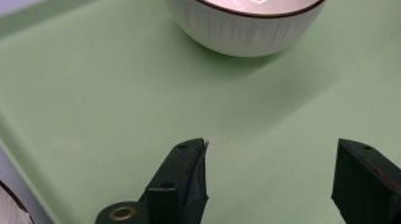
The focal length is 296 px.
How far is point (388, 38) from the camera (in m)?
0.266
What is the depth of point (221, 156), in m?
0.193
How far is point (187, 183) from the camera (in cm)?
8.1
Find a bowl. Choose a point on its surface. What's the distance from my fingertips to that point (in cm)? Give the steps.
Where the fingertips would meet: pixel (266, 167), depth: about 11.4 cm
Bowl: pixel (246, 18), depth: about 16.1 cm
Ahead = object depth - fingertip depth = 16.1 - 11.4 = 4.7 cm
Right of the fingertips: about -0.7 cm
Down from the fingertips: about -7.8 cm
Straight-line distance = sqrt(ahead^2 + right^2 + down^2) = sqrt(4.7^2 + (-0.7)^2 + (-7.8)^2) = 9.1 cm
